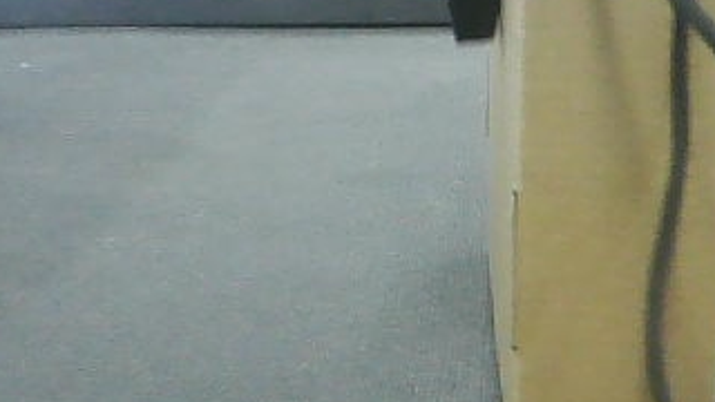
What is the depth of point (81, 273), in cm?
51.8
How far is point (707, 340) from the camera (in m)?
0.283
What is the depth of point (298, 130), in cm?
74.9
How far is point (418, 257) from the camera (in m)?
0.539
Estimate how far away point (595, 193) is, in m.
0.269
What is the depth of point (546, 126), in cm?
26.3
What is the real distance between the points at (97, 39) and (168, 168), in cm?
45.1
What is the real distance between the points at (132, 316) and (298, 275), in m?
0.078
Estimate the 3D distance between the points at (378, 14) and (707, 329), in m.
0.834
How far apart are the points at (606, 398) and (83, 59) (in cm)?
85.9
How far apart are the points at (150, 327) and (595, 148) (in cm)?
26.4
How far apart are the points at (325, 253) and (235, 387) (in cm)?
14.5
